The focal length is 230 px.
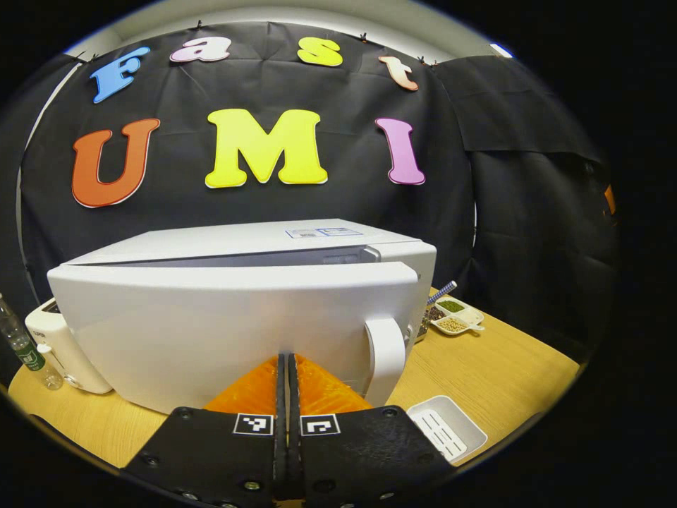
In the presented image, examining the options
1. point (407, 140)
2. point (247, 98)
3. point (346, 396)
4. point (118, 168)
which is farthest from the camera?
point (407, 140)

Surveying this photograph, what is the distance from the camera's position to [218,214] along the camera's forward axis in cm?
54.6

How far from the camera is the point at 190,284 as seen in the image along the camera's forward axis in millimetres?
106

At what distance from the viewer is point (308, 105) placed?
0.604 meters

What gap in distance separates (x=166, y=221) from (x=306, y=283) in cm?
57.6

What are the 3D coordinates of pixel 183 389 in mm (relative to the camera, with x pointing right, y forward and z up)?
(-116, 116, -126)

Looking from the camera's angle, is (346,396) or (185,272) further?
(185,272)

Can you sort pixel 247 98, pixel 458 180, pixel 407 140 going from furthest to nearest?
pixel 458 180 → pixel 407 140 → pixel 247 98

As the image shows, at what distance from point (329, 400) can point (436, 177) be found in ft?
3.138

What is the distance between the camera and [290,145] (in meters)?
0.604

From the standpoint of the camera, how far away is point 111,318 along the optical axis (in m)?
0.089

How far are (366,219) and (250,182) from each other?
386 millimetres

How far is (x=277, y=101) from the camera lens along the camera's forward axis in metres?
0.560

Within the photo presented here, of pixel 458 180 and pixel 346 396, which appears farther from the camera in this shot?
pixel 458 180

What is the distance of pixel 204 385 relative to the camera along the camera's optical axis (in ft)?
0.396

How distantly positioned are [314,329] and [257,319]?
36mm

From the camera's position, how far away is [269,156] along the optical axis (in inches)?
22.98

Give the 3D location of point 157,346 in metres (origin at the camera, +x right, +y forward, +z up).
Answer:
(-0.119, 0.104, -0.073)

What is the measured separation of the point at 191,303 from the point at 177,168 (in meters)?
0.591

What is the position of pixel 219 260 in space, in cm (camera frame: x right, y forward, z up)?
(-8.9, 15.3, -0.6)

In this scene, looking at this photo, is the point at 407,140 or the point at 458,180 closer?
the point at 407,140

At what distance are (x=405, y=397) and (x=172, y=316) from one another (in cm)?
33.7

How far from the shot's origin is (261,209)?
59.8 cm
